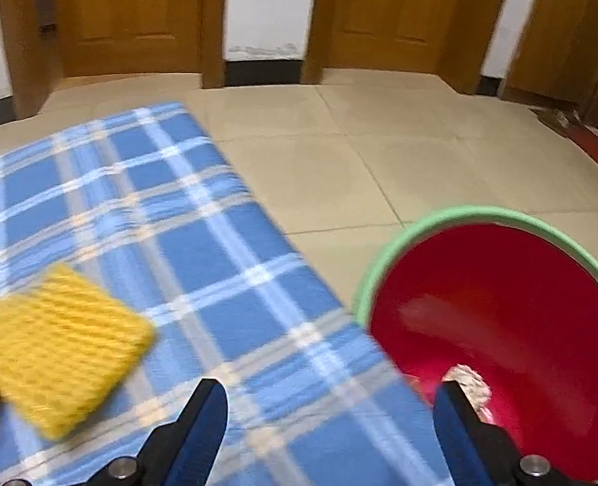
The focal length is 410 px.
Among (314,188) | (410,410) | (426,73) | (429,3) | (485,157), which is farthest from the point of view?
(426,73)

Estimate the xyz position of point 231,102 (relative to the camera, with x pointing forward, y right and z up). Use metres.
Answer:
(1.596, -0.283, 0.578)

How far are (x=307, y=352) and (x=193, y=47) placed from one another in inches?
74.07

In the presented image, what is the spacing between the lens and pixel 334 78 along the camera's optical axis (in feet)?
6.18

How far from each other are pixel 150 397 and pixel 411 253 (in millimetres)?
214

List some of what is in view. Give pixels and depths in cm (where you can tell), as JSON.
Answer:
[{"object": "yellow foam net", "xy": [51, 344]}, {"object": "worktop", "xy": [220, 268], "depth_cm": 23.0}]

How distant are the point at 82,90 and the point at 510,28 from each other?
2.18m

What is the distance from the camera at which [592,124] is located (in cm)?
216.2

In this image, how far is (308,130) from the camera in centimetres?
147.4

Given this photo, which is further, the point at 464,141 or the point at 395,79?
the point at 395,79

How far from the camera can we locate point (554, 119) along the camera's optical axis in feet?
6.35

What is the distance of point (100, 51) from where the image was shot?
169.9cm

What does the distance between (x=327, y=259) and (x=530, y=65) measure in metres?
1.88

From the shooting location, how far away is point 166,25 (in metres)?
1.65

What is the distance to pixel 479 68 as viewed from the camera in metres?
1.90

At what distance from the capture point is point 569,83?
2021 millimetres

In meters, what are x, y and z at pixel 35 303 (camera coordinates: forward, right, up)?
(0.175, -0.136, -0.027)

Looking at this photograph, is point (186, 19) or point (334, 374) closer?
point (334, 374)
